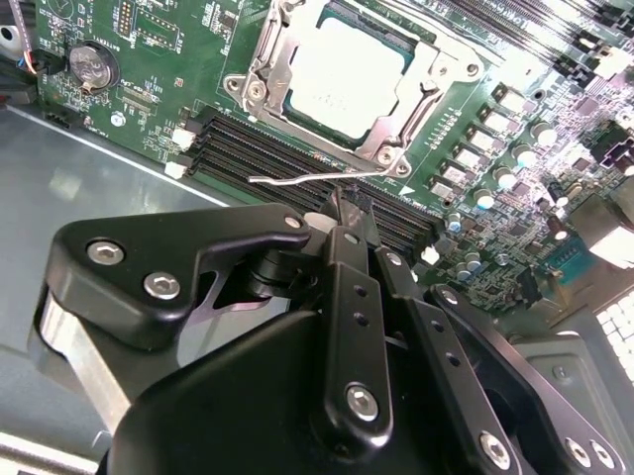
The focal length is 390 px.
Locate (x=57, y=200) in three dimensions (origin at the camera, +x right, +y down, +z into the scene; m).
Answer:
(-0.121, -0.016, 0.182)

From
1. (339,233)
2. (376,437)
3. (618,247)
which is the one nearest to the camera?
(376,437)

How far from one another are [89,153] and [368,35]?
0.157 meters

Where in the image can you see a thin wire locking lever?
(298,180)

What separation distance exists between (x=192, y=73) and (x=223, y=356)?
0.160 m

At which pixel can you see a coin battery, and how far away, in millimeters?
(87, 64), 187 millimeters

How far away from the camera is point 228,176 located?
22.0 cm

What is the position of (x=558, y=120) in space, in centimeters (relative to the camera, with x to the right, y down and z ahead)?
(11.0, -5.2, 17.7)

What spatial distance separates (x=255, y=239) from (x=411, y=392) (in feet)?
0.170

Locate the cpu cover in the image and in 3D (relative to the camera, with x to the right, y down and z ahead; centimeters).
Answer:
(260, 61), at (-2.5, -7.7, 17.5)

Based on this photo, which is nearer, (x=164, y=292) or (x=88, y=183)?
(x=164, y=292)

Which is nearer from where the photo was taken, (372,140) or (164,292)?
(164,292)

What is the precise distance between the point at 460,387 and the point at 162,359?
5.7cm

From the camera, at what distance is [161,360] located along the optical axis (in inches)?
2.82

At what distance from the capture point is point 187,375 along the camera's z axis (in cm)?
6.5

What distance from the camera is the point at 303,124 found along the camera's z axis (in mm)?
192

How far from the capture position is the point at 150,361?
2.77 inches

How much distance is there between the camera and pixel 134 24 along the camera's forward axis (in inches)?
7.01

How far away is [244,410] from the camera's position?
0.206 feet

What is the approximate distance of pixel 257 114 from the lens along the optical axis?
0.634ft
